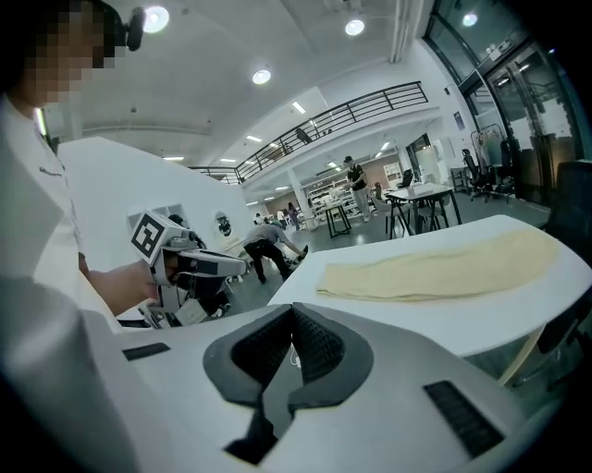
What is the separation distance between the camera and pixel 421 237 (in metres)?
0.541

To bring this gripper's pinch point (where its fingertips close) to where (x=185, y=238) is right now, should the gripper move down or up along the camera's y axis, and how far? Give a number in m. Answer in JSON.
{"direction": "up", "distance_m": 0.044}

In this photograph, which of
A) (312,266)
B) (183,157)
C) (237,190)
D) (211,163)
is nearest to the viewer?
(312,266)

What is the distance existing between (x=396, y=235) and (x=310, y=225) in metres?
3.199

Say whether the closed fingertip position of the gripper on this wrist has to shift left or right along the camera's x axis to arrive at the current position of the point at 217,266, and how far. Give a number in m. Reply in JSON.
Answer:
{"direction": "left", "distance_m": 0.109}

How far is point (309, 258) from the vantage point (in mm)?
845

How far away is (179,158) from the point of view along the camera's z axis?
5.658m

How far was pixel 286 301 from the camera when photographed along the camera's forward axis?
510 mm

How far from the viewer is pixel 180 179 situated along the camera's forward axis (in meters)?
2.284

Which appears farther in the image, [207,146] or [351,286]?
[207,146]

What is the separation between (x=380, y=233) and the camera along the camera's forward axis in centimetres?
253.5

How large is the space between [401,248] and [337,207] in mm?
2698

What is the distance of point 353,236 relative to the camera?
2.901 metres

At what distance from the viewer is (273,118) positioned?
5.770m

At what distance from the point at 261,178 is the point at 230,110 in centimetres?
320.2

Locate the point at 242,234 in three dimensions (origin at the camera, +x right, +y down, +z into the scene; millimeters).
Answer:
(-1333, 10, 3557)

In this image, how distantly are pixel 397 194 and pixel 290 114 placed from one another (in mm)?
6955

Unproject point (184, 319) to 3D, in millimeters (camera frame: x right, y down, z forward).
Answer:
(-1557, 1223, 1512)

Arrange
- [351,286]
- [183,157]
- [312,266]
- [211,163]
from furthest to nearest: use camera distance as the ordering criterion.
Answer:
[211,163]
[183,157]
[312,266]
[351,286]

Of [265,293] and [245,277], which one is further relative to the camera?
[245,277]

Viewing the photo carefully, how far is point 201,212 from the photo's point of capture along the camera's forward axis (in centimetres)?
259.3

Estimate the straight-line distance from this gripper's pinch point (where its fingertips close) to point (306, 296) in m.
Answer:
0.440

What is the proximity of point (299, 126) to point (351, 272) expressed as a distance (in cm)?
562.1

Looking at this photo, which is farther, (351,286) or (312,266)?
(312,266)

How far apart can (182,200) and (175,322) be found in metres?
2.149

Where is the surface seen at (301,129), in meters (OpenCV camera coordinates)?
(0.283, -3.912, 4.542)

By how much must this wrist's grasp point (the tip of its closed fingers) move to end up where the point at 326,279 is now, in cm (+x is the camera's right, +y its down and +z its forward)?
(13.8, 13.1, 43.4)
